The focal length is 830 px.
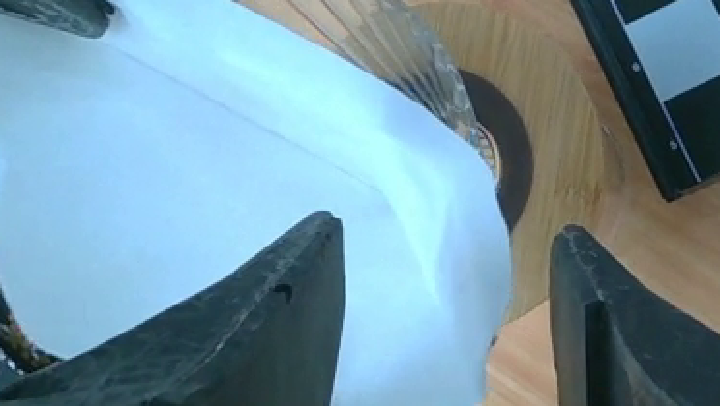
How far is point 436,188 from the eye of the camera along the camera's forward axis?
0.501 feet

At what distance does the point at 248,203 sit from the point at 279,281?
58mm

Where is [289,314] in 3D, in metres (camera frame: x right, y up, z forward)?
(-0.009, -0.014, 0.111)

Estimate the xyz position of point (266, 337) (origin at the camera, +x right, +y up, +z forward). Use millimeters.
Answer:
(-10, -16, 102)

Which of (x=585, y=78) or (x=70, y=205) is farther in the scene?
(x=585, y=78)

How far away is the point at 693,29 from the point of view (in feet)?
1.039

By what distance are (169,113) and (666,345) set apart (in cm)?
11.7

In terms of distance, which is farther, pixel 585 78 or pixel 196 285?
pixel 585 78

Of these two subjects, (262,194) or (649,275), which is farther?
(649,275)

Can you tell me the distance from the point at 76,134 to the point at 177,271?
3.4 centimetres

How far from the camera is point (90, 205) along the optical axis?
0.172m

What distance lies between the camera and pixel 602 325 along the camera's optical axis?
0.300ft

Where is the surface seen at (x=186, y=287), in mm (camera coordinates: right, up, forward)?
(-33, -16, 171)

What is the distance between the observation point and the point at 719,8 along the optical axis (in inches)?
12.32

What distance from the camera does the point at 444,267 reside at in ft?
0.508

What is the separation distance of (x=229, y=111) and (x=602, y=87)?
24.2 cm

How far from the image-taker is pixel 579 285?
0.347 ft

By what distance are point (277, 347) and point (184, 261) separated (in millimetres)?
68

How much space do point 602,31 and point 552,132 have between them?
0.400 feet

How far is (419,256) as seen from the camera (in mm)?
158

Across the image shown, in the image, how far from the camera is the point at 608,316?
94mm
